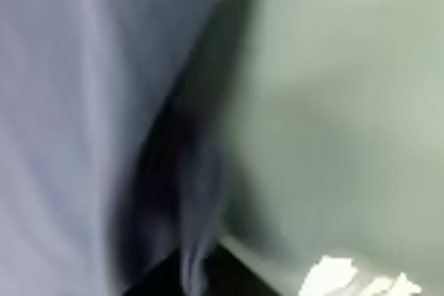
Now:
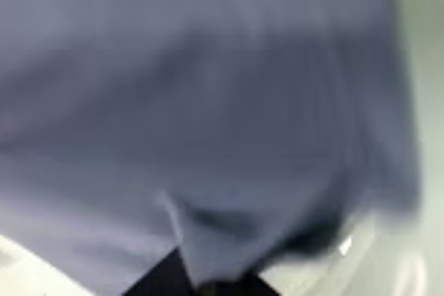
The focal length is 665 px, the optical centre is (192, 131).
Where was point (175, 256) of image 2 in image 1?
on the gripper
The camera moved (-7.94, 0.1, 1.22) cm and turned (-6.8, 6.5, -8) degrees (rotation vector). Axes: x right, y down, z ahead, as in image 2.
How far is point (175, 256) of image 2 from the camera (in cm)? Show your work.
Match in image 1: it moves with the camera, so can't triangulate
Estimated depth: about 18.0 cm
